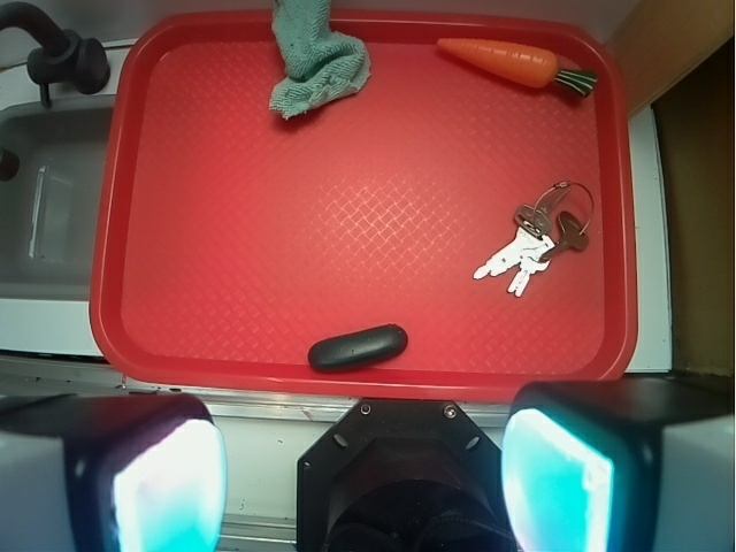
**Question:** If you measured straight from the cloth @ 316,63 to the spot at 507,202 with a ruler, what would you get? I need it in cm. Roughly is fine.
**Answer:** Approximately 19 cm.

**Question:** What distance separates the cloth @ 316,63 from the camera? I need it in cm. Roughly is fine.
**Answer:** Approximately 30 cm.

**Question:** Is the spot at 458,73 more distant from the camera than 79 cm? (Y/N)
**Answer:** N.

**Question:** Is the separation between the spot at 293,144 and the camera under 70 cm? (Y/N)
**Answer:** Y.

**Question:** From the camera, how far is the spot at 31,300? I need it in cm. Roughly is fine.
**Answer:** Approximately 33 cm.

**Question:** More than 19 cm between the camera and the spot at 311,50? (Y/N)
**Answer:** Y.

**Question:** Camera-to-spot at 334,381 range? I need it in cm. Roughly is fine.
**Answer:** Approximately 29 cm.

**Question:** Checking: how far is the spot at 31,300 from the spot at 311,50? I need it in cm. Roughly is fine.
**Answer:** Approximately 33 cm.

